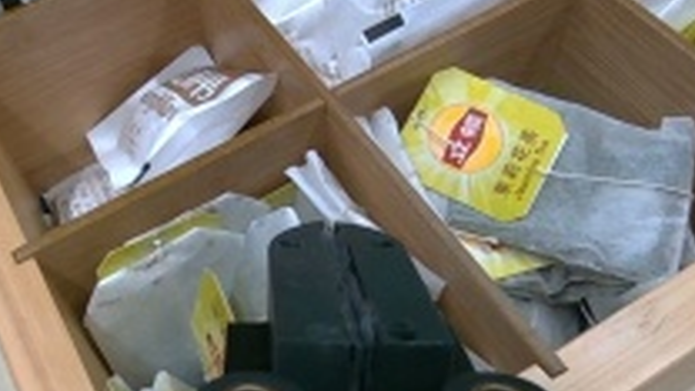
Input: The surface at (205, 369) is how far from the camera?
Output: 16.3 cm
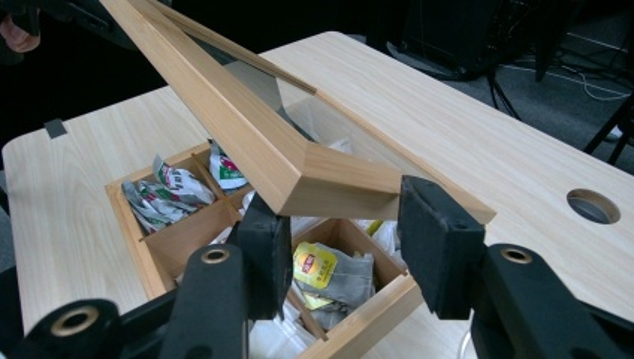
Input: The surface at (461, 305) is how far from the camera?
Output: 7.5 cm
